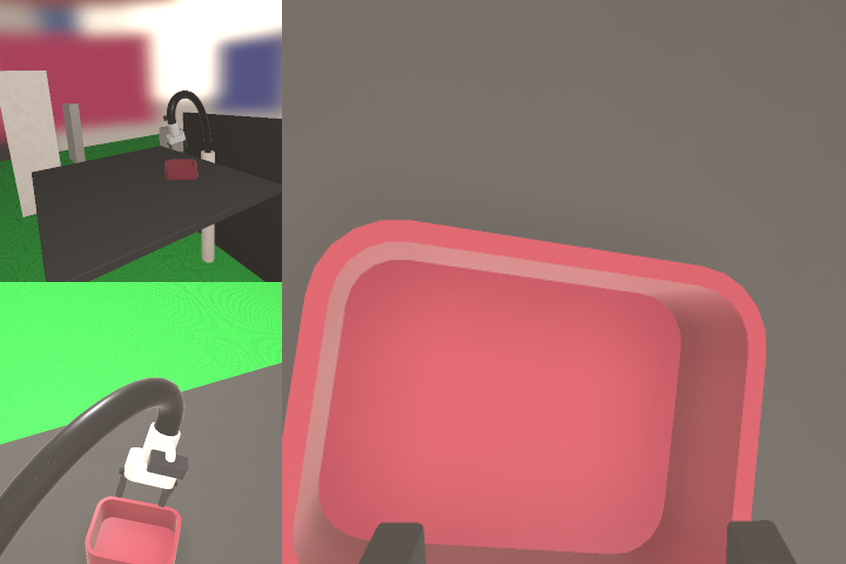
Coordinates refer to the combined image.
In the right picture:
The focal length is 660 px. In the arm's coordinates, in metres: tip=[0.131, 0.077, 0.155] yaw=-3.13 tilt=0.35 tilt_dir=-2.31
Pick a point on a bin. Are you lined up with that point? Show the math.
Bin: at (517, 403)
Spot straight below the gripper: (493, 442)
Error right in the image ≈ 0.010 m
Error up in the image ≈ 0.016 m
Image right, in the arm's axes = (cos(yaw), sin(yaw)) = (cos(-3.13), sin(-3.13)) = (-1.000, -0.012)
Image up, in the arm's axes = (-sin(yaw), cos(yaw)) = (0.012, -1.000)
Move = error right * image right + error up * image up = 0.010 * (-1.000, -0.012) + 0.016 * (0.012, -1.000) = (-0.010, -0.016) m
Goal = tip + move = (0.131, 0.077) + (-0.010, -0.016) = (0.121, 0.061) m
Length of the move = sqrt((-0.010)^2 + (-0.016)^2) = 0.019 m
Lined up (within 0.02 m)? 0.019 < 0.02, so yes
